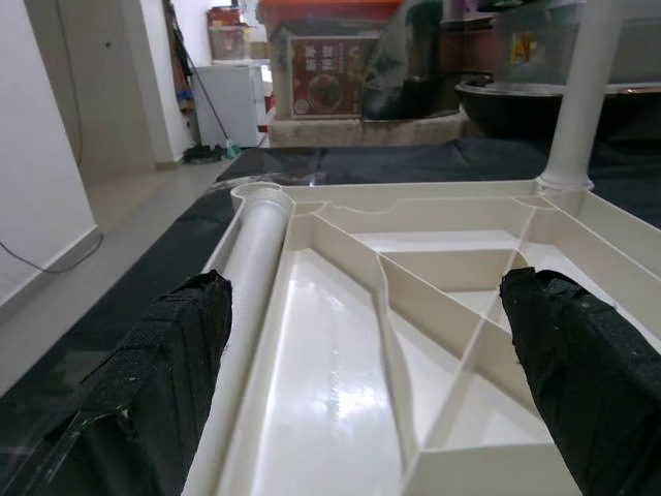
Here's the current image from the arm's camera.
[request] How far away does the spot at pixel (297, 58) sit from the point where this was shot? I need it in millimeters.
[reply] 1016mm
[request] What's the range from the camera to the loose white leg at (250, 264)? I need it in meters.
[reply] 0.294m
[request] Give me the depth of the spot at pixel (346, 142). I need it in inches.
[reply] 41.1in
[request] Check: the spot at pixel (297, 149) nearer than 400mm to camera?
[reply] no
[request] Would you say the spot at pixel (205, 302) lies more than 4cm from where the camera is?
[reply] yes
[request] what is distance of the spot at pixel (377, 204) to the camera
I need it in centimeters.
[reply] 40.8cm
